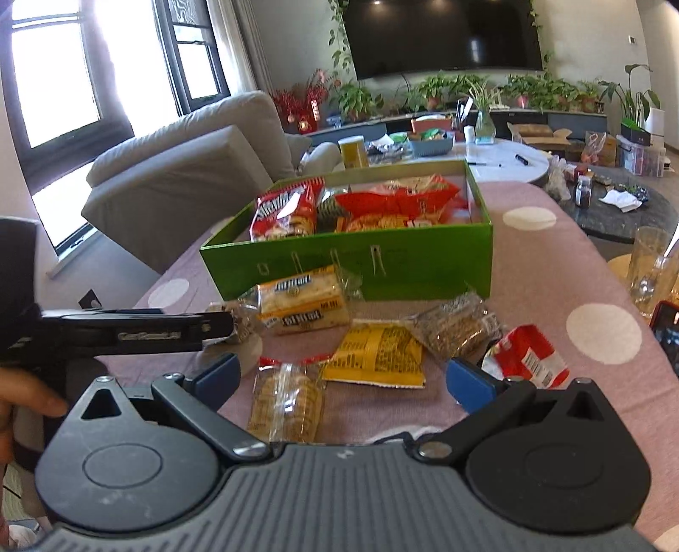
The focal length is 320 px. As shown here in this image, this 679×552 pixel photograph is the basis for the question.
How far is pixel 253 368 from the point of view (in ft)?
0.769

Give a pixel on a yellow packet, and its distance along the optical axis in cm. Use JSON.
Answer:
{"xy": [376, 355], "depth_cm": 19.7}

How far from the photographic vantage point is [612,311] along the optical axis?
0.183 metres

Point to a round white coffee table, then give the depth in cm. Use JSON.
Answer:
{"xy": [500, 161], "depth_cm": 82.1}

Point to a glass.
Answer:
(649,271)

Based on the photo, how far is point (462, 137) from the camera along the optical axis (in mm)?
1102

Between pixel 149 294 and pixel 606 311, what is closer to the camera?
pixel 606 311

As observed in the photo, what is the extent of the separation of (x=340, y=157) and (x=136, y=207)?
77.1 centimetres

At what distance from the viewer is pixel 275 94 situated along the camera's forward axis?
2117 millimetres

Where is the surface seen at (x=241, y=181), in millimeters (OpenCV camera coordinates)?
(-198, -200, 578)

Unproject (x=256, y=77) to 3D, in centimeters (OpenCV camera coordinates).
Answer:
(-65.6, -156.5, 197.1)

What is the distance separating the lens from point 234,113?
565 millimetres

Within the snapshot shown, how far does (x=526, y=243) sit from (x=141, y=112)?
1792 mm

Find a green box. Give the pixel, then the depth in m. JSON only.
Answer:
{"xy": [340, 259], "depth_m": 0.251}

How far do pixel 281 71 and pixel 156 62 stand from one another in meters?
1.081

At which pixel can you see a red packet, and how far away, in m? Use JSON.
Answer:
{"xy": [526, 357], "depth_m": 0.145}

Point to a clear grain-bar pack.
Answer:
(458, 327)

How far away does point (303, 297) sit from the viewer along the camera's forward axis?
0.755 ft

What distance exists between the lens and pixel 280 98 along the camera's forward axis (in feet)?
6.853

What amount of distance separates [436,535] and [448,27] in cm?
266.6

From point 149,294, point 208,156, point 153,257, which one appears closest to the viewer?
point 149,294

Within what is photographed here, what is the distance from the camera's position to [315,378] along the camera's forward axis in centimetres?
19.5

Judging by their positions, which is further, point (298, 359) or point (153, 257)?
point (153, 257)
